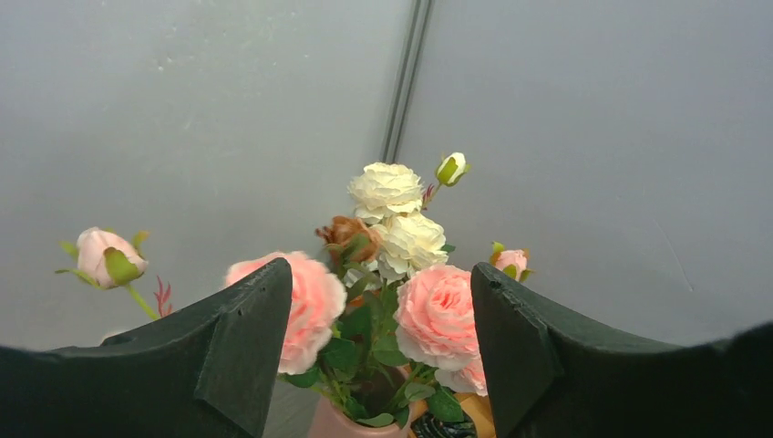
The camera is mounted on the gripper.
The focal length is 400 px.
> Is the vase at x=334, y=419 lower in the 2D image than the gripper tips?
yes
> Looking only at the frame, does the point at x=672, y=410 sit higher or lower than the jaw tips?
lower
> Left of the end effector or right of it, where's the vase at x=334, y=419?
left
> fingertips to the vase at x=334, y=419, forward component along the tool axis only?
9 mm
